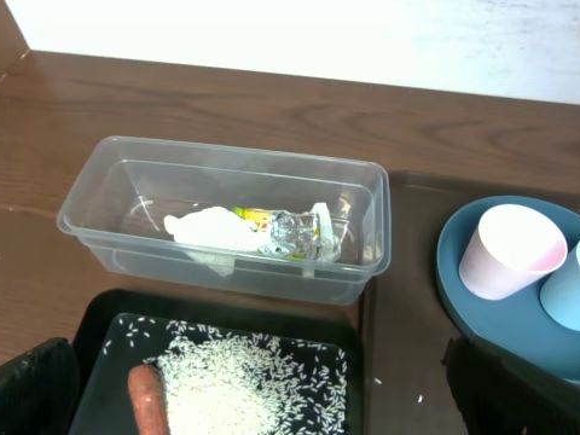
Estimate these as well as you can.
If you read the photo like a line of Hebrew text, does the pink cup come before or after the middle?
Answer: Before.
If the pink cup were dragged vertically to the bottom of the photo, would the bottom-left quarter contain it?
Answer: No.
In a left-to-right scan of the image, is the brown serving tray at [407, 331] met before or after the midpoint?
Answer: After.
